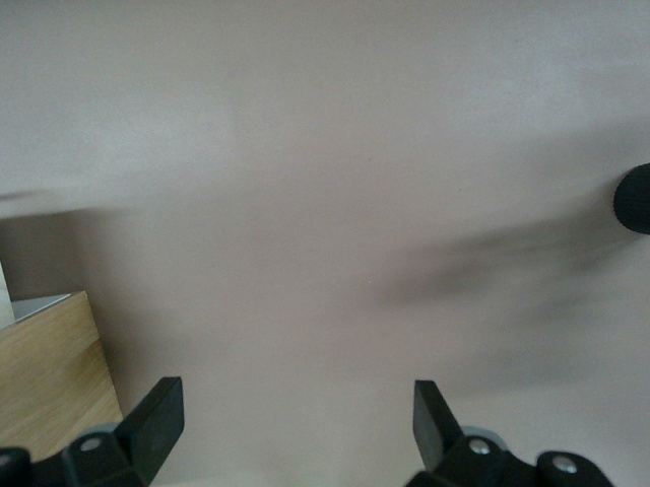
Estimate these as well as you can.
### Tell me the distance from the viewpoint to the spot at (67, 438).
about 48.8 cm

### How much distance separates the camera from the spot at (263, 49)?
about 50.0 cm

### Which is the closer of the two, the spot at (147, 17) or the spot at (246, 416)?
the spot at (147, 17)

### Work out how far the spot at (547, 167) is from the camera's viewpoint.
about 52.9 cm

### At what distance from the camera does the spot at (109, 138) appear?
about 52.2 cm

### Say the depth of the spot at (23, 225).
about 54.6 cm

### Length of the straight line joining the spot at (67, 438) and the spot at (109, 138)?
about 38.9 cm

